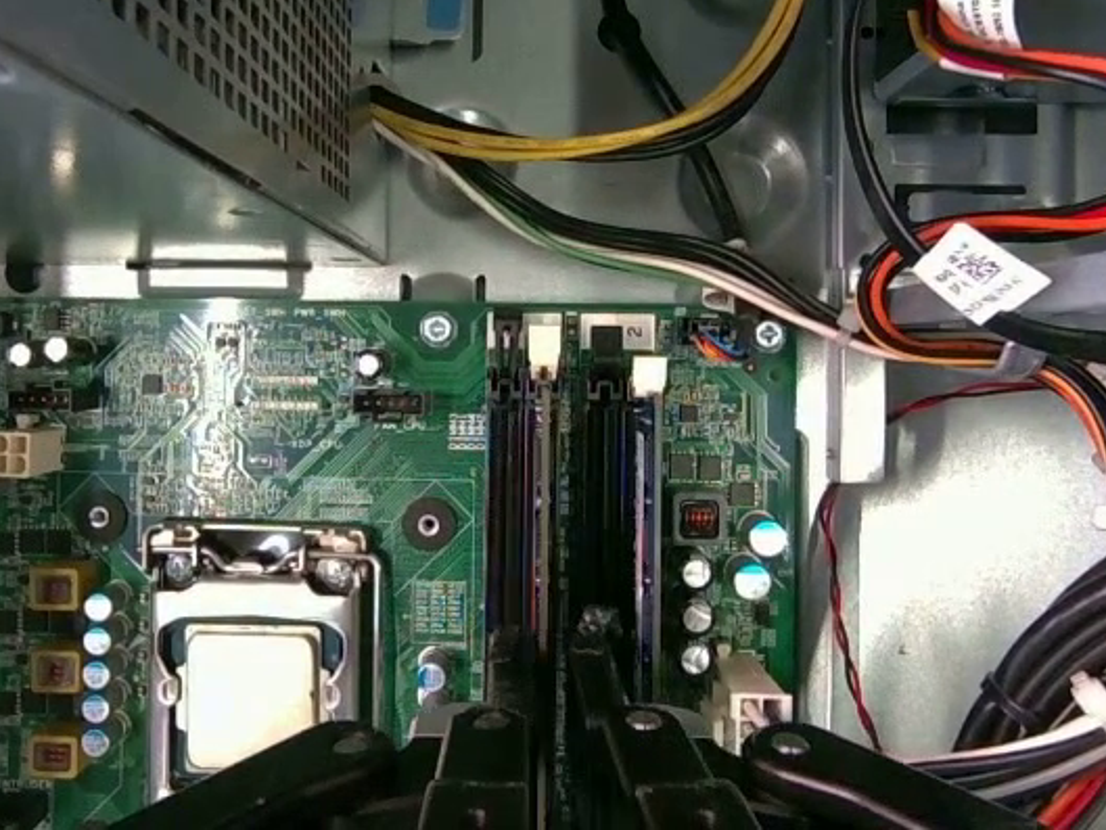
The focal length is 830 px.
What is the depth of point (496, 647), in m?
0.140
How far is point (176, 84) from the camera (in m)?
0.081
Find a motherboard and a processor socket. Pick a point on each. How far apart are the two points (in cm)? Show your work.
Motherboard: pixel (155, 538), depth ≈ 18.1 cm
Processor socket: pixel (266, 611), depth ≈ 17.9 cm
Difference in the image plane ≈ 2.9 cm
Depth difference = 18.1 - 17.9 = 0.2 cm
Straight-line distance = √(difference in the image plane² + depth difference²) = √(2.9² + 0.2²) = 2.9 cm
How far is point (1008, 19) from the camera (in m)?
0.122
